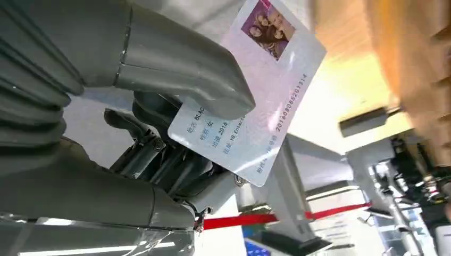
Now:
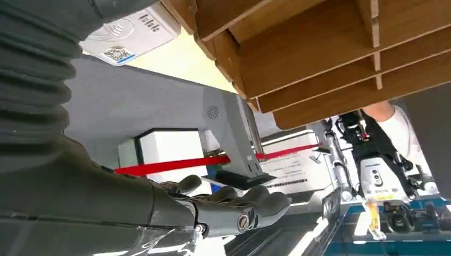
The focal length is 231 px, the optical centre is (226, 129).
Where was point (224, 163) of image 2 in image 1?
[270, 222]
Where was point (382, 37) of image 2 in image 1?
out of view
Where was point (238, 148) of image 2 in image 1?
[286, 205]
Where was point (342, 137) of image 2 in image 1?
[404, 196]
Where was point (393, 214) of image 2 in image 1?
out of view
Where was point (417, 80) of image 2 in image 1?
out of view
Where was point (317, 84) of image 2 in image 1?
out of view
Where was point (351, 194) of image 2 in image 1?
out of view
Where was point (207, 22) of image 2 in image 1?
out of view
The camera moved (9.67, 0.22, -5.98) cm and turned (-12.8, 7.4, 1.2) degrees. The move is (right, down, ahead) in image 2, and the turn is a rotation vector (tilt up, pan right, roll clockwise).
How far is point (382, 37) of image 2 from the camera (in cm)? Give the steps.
Same point in image 1: out of view, so can't triangulate
Depth ~ 15.4 cm
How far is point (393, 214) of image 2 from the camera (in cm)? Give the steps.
Same point in image 1: out of view, so can't triangulate
Depth ~ 164.0 cm
